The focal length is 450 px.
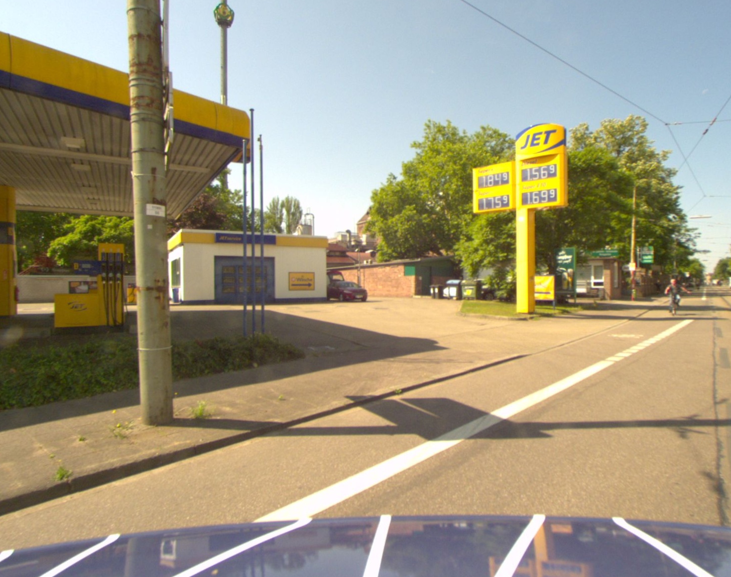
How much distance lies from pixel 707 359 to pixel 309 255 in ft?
80.5

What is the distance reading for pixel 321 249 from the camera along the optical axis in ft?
103

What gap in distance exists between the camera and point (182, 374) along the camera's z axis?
7.25m

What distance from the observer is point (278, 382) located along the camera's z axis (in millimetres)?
7571

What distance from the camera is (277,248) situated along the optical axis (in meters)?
29.9

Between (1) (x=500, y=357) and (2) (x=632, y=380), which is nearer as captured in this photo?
(2) (x=632, y=380)

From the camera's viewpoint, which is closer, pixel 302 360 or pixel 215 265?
pixel 302 360

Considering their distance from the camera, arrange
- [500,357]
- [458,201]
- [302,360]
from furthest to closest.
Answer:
[458,201], [500,357], [302,360]

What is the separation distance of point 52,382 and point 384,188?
37.8m

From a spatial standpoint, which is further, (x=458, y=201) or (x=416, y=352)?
(x=458, y=201)

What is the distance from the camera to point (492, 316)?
1848 cm

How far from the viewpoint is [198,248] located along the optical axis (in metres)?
27.7

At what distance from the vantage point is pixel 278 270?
29.9 metres

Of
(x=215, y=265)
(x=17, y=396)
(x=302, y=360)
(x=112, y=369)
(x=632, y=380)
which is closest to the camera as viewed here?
(x=17, y=396)

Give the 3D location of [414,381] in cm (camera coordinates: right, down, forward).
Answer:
(89, 164, 795)

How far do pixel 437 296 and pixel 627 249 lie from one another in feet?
90.5

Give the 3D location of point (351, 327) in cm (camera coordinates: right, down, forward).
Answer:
(-44, 138, 1612)

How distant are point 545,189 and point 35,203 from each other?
69.7 feet

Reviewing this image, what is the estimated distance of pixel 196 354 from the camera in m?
7.73

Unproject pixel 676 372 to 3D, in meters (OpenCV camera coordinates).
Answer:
(5.87, 1.57, 8.21)

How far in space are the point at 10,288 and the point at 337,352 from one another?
13.2m

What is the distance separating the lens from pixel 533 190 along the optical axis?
18639 mm

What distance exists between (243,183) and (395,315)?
13337 mm
